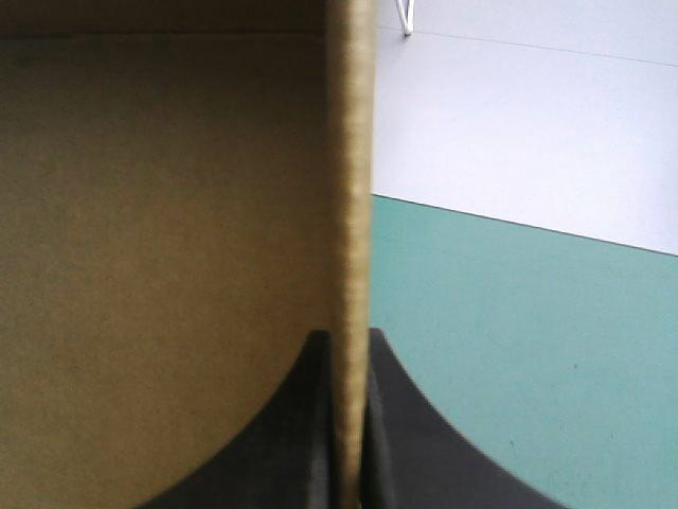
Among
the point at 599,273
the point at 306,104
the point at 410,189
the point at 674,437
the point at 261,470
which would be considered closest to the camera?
the point at 261,470

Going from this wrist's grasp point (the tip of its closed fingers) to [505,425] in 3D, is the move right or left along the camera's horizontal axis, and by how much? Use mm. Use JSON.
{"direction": "right", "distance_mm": 127}

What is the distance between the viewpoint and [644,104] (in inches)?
25.31

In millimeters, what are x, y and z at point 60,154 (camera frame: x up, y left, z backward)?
(24, 89, -169)

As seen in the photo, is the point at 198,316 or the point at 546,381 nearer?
the point at 198,316

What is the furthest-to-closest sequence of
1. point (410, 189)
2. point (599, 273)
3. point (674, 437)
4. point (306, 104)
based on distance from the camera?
point (410, 189) → point (599, 273) → point (674, 437) → point (306, 104)

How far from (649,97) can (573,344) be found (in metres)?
0.38

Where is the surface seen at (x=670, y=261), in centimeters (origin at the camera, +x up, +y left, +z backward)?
(-3.0, -31.5, -50.1)

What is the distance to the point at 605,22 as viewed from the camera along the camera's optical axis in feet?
2.48

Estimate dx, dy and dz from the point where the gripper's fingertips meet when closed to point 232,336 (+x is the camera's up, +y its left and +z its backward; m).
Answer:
(-0.003, 0.036, -0.049)

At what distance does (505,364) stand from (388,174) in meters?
0.24

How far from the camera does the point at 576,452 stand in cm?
39.2

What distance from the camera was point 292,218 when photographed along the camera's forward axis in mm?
165

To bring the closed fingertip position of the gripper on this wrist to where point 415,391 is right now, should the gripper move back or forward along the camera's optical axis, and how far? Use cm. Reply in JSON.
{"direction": "back", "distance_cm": 3.1}

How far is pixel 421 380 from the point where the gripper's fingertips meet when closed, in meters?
0.33

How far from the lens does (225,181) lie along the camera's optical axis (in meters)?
0.17

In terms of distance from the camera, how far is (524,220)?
53.3 cm

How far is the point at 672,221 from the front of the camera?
53.1 cm

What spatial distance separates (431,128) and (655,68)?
1.054 ft

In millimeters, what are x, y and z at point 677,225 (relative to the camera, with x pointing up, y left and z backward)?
(5, -338, -526)

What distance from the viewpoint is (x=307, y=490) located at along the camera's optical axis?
6.2cm

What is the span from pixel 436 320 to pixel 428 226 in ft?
0.35

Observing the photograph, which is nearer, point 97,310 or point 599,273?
point 97,310

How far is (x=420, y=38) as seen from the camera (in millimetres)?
738

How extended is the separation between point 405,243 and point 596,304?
17.9 centimetres

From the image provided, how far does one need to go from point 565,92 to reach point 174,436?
0.64 meters

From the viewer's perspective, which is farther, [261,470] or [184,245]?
[184,245]
